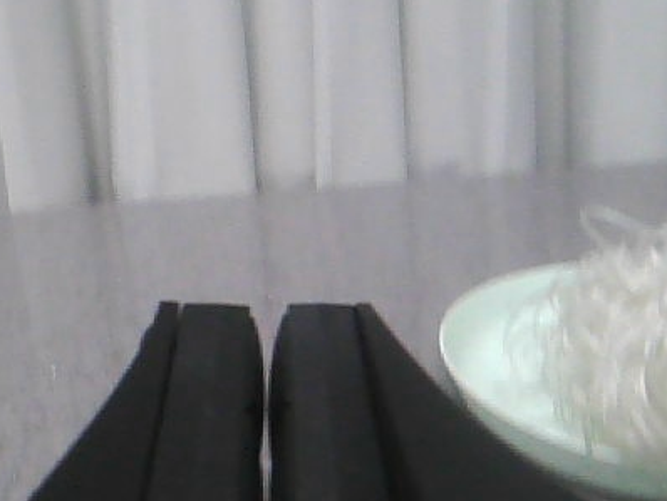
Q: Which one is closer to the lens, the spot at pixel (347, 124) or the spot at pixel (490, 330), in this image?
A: the spot at pixel (490, 330)
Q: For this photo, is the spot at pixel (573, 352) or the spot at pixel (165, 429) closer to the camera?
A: the spot at pixel (165, 429)
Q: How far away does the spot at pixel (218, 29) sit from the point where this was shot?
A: 0.683 m
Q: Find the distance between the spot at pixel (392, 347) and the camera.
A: 0.104 m
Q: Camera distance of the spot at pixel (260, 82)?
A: 0.723 m
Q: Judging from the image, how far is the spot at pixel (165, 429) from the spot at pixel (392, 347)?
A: 0.031 m
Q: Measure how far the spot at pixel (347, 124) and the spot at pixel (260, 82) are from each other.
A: 0.088 m
